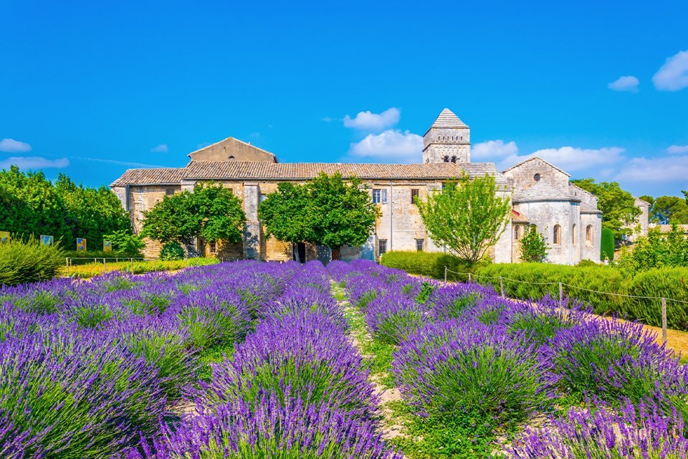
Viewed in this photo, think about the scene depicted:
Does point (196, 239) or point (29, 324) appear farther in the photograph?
point (196, 239)

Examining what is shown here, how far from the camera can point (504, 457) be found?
93.6 inches

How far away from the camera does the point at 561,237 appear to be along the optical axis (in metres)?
26.0

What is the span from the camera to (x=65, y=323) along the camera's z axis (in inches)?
153

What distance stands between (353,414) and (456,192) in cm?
1331

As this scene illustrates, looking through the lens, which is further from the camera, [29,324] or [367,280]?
[367,280]

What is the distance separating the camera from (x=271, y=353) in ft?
9.37

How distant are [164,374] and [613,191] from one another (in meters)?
45.7

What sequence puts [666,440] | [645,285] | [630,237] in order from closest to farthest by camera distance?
[666,440]
[645,285]
[630,237]

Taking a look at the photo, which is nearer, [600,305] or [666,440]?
[666,440]

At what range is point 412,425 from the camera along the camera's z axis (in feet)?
9.87

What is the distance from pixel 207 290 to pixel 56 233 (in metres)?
19.0

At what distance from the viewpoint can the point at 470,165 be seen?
105ft

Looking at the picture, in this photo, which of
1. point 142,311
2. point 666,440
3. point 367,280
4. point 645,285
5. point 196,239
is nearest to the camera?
point 666,440

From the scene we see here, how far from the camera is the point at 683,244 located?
1038 cm

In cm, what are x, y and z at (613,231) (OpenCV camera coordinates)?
(2619, 17, 3509)

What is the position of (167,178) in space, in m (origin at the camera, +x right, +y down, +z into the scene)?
(-13.79, -4.00, 28.14)

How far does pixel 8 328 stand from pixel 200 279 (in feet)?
16.4

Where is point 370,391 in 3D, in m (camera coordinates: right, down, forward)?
(0.21, 1.27, 2.83)

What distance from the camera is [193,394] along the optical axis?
2.96m

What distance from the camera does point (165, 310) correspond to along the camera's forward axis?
584 centimetres

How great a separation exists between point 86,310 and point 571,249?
29.0 m

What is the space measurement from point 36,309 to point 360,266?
13.5 m
